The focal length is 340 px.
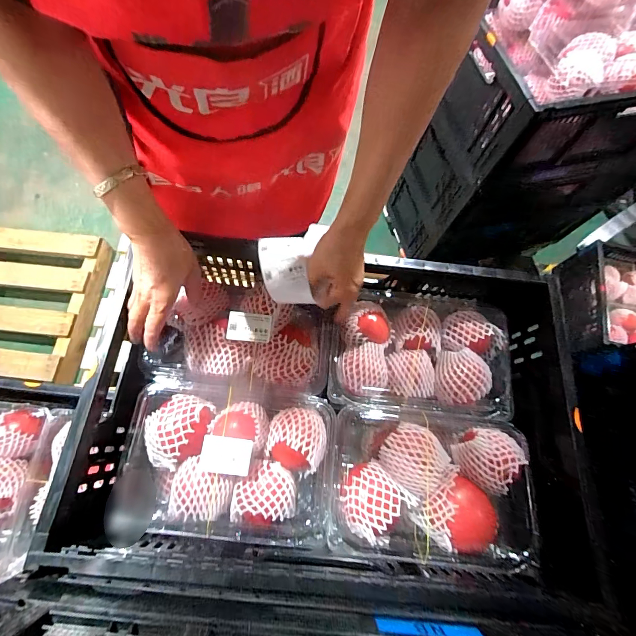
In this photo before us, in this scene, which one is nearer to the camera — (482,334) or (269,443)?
(269,443)

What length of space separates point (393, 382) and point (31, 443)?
0.670 meters

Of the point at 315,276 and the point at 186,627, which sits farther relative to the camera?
the point at 315,276

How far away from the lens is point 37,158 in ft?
4.453

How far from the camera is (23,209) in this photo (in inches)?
50.44

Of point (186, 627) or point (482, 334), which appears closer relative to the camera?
point (186, 627)

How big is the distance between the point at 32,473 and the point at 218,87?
2.285 feet

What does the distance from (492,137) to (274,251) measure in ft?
1.923

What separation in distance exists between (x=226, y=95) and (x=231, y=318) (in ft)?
0.881

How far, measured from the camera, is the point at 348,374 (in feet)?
1.610

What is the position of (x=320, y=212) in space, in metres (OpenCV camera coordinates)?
(0.004, -0.209, 0.661)

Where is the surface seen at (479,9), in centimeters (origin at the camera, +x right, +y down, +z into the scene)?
(12.6, -24.2, 26.3)

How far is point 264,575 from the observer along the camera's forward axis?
352mm

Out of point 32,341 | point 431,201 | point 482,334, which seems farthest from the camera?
point 32,341

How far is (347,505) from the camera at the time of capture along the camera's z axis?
1.445ft

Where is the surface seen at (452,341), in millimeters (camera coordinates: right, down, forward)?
(202, 35, 521)

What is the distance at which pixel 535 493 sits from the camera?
1.486 ft

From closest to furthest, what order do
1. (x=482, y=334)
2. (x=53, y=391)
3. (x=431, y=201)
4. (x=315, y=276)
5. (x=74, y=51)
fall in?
(x=74, y=51) < (x=315, y=276) < (x=482, y=334) < (x=53, y=391) < (x=431, y=201)

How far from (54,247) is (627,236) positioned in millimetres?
2312

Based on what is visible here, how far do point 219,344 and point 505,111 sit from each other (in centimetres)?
71.5

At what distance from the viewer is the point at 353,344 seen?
513 mm

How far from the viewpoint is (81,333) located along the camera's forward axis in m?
1.086

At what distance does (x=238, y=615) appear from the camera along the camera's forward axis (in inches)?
12.28
